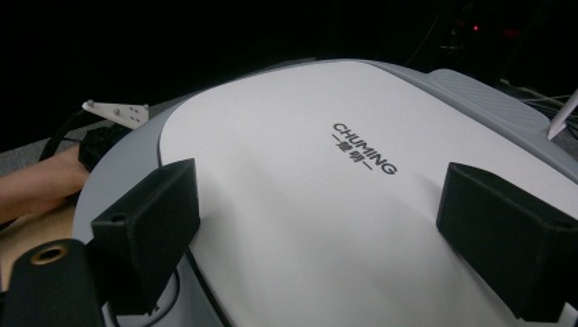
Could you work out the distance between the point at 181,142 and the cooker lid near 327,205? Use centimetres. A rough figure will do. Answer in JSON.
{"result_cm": 7}
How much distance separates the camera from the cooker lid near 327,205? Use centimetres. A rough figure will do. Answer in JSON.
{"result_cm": 11}
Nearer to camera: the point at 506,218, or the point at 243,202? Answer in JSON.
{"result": "point at 506,218"}
